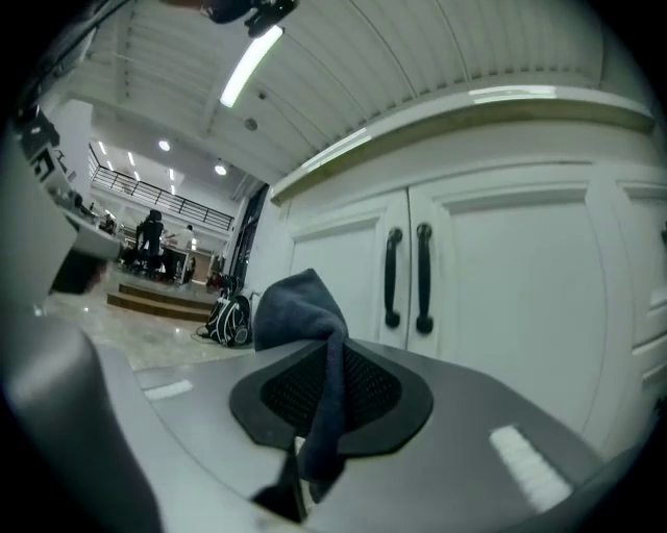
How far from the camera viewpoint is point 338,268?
0.252m

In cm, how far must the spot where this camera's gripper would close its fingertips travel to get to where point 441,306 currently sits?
12.5

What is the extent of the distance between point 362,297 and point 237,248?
6.526 m

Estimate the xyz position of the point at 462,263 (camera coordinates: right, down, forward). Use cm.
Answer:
(13.7, 0.1, 14.4)

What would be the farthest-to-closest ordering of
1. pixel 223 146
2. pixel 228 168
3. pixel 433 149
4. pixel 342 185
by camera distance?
pixel 228 168 → pixel 223 146 → pixel 342 185 → pixel 433 149

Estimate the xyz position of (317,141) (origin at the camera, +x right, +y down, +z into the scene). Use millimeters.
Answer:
(-304, -1957, 2124)

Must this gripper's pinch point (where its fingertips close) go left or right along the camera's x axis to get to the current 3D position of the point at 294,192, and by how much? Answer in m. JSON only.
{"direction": "left", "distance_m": 0.102}

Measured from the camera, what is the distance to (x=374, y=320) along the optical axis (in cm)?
18.9

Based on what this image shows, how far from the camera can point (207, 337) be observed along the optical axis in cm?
103.0

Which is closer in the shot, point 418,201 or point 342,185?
point 418,201

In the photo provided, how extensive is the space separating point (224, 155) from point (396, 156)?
321.1 centimetres

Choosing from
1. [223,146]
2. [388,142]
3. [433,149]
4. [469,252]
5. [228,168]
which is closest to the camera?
[469,252]

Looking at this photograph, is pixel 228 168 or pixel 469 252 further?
pixel 228 168

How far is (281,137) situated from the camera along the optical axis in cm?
205.2

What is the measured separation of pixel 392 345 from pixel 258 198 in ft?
20.865

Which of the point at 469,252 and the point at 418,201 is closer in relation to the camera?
the point at 469,252

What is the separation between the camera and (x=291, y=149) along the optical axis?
7.528 feet

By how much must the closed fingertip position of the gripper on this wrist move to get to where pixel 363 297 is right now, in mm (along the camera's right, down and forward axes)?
(44, -7, 104)

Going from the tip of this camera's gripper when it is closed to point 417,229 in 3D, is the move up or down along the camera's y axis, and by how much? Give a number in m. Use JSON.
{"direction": "up", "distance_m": 0.095}

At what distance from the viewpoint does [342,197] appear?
28.1 centimetres

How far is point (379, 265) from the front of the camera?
0.673ft

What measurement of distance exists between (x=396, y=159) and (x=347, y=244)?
16.7 cm

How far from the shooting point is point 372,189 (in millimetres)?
241

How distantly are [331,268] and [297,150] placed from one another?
9.540 ft

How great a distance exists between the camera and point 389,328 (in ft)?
0.570

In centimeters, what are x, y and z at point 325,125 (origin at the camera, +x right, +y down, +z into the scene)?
(-15.6, -201.3, 184.8)
